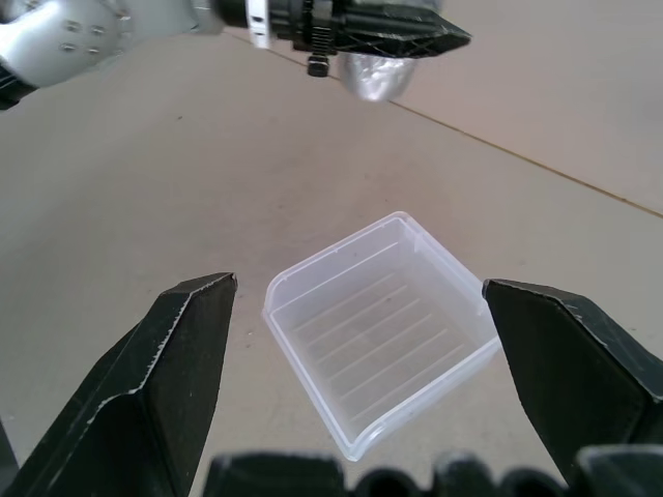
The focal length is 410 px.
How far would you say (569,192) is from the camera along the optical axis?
311 mm

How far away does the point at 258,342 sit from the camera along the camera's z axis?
0.850 ft

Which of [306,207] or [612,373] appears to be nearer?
[612,373]

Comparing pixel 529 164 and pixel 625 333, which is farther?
pixel 529 164

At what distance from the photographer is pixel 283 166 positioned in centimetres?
36.5

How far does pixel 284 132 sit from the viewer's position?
39.7cm

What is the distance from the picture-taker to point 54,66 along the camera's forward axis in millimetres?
223

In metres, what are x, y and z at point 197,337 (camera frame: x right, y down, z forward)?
(-0.025, 0.017, 0.078)

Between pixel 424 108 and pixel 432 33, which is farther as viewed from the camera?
pixel 424 108

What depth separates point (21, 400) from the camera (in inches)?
9.80

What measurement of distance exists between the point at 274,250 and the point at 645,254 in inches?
9.95

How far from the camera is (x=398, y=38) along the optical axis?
23.3cm

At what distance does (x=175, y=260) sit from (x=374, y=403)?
180mm

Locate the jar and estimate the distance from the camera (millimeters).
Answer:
(377, 74), 260 millimeters

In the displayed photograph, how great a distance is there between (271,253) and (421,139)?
0.574 feet

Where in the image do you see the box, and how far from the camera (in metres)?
(377, 325), 0.253 metres

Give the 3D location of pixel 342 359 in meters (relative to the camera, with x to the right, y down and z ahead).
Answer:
(0.009, 0.066, 0.240)

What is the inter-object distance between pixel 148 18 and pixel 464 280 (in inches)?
9.33

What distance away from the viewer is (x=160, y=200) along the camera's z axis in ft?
1.16
